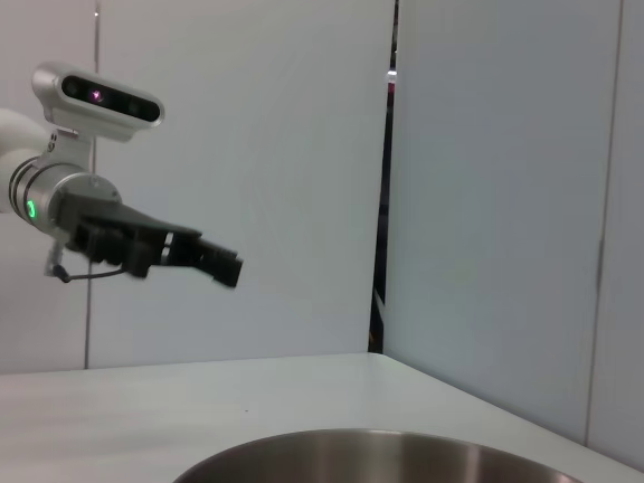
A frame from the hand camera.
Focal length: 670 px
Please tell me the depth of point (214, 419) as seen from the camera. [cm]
Around 70.0 cm.
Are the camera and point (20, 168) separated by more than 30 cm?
Yep.
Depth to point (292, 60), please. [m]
Around 0.949 m.
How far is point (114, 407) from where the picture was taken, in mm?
Around 720 mm.
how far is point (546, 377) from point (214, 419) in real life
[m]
Around 0.360 m.
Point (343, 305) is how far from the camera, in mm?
Around 1019 mm.
